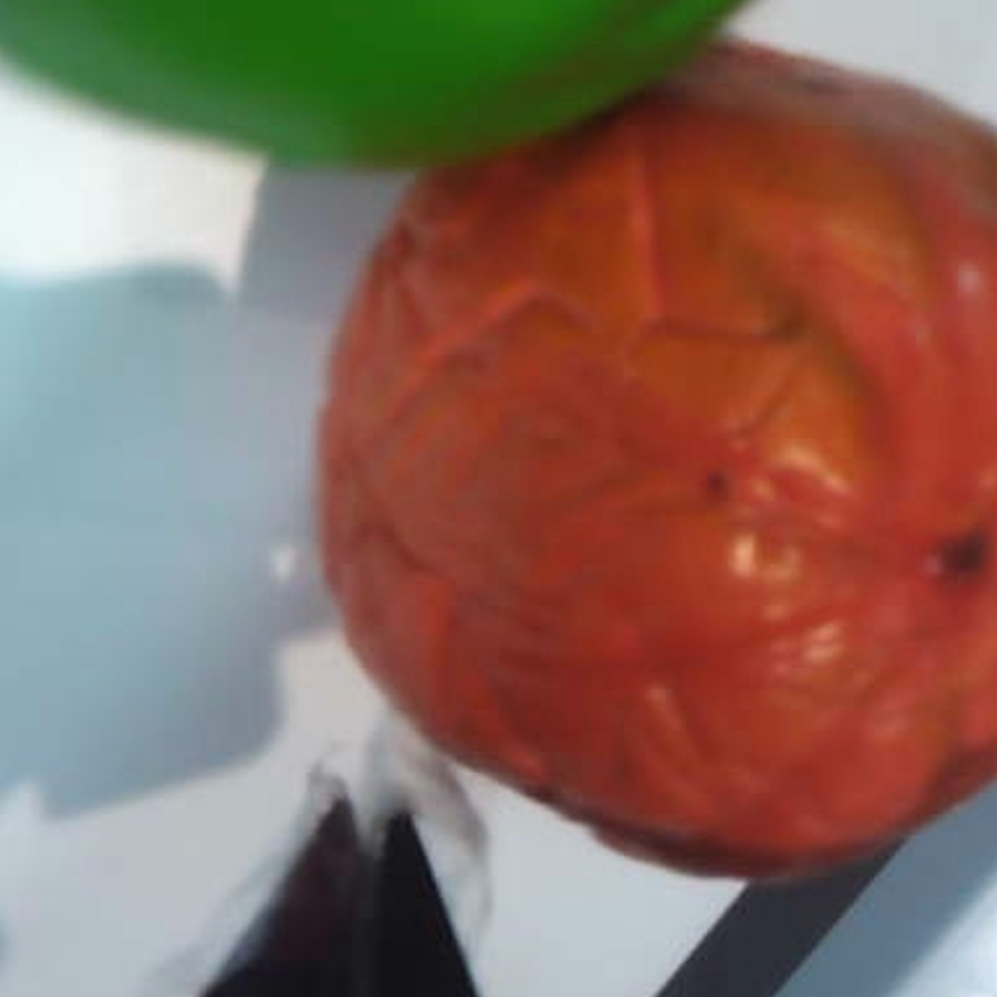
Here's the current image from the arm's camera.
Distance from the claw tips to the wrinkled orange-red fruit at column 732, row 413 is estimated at 4.7 cm.
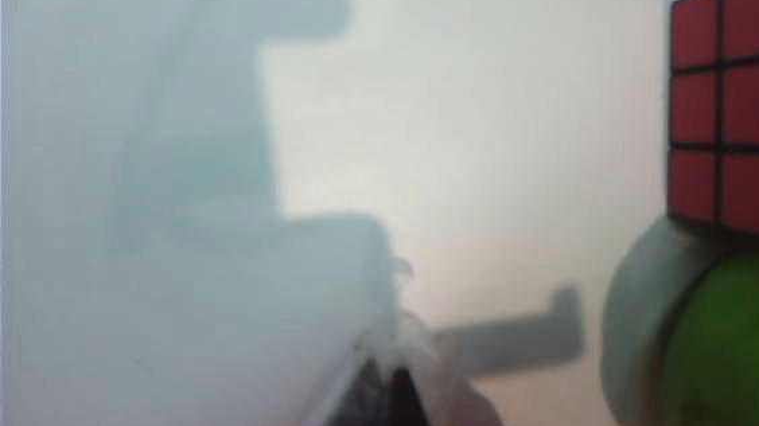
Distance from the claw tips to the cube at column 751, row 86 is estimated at 9.8 cm.
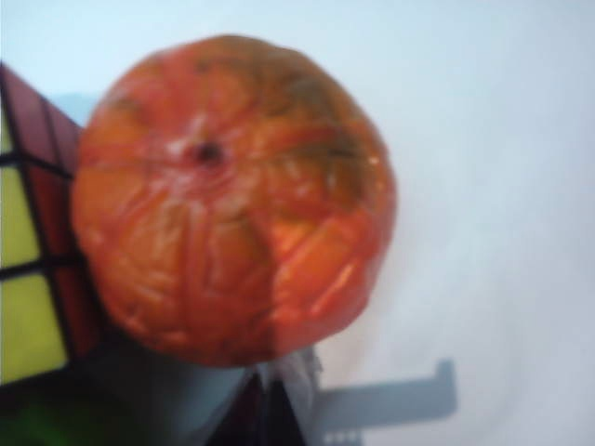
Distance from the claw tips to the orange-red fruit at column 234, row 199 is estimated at 5.0 cm.
